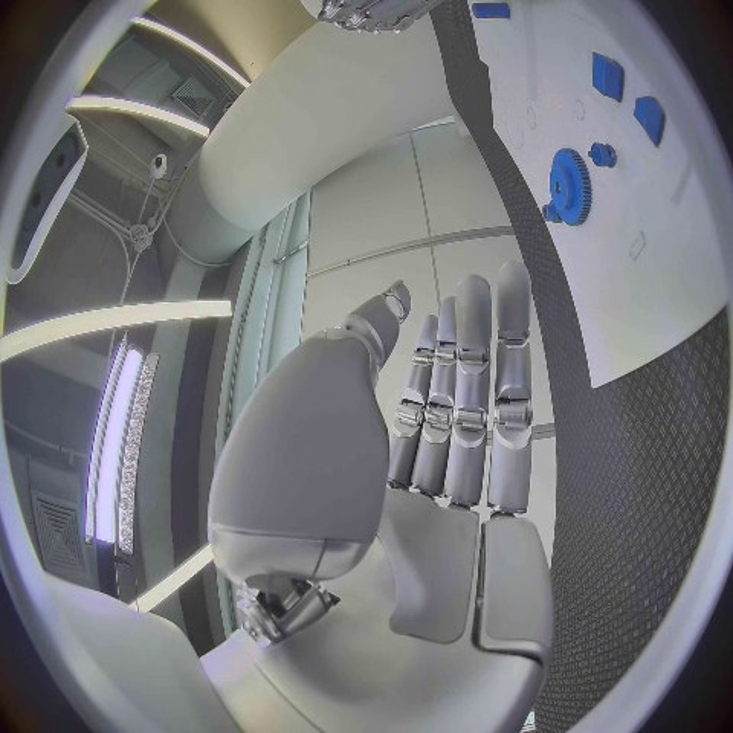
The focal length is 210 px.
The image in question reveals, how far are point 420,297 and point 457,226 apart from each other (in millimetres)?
461

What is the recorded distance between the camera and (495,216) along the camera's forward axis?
1.043 m

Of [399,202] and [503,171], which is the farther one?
[399,202]

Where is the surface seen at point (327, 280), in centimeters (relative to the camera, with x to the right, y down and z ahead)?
(-32.8, -55.7, 153.4)

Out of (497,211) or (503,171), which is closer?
(503,171)

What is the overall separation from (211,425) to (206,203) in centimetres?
143.6

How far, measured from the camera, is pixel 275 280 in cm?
197.2

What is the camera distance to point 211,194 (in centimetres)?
111.6

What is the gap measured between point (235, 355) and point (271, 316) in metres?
0.479

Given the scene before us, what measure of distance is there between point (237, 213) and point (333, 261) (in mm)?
895

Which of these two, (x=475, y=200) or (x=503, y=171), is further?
(x=475, y=200)

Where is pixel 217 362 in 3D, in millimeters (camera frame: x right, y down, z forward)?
(-1267, -49, 1460)

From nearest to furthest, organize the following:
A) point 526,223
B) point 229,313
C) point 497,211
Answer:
point 526,223
point 497,211
point 229,313

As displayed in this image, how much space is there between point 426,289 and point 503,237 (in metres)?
0.570

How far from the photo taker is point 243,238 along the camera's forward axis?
1.534 meters

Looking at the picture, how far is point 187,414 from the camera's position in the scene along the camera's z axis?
1.311 meters

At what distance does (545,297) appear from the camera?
0.829ft

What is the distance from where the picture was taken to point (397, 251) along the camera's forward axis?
1316mm

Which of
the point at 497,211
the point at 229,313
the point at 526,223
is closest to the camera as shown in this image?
the point at 526,223

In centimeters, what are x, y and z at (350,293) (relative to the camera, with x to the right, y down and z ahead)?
(-13.7, -43.1, 142.7)

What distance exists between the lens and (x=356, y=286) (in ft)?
4.653

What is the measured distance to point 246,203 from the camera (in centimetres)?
126.8

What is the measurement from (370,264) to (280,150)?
0.896 metres
